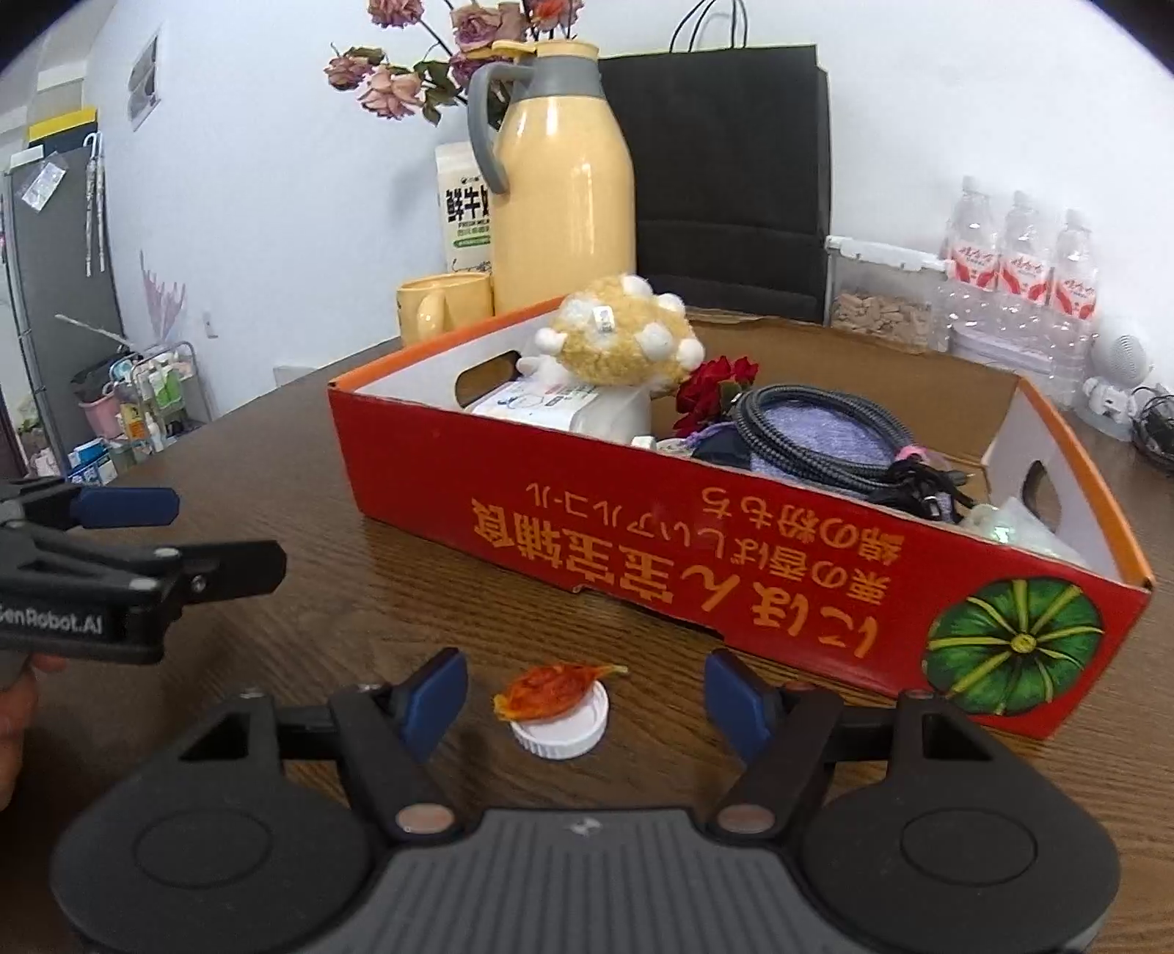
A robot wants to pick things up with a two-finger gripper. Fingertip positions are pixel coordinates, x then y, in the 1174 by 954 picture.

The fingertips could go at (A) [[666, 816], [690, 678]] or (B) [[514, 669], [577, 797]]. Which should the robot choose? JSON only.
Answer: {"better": "B", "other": "misses"}

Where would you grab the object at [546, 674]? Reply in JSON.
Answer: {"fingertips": [[479, 718], [627, 717]]}

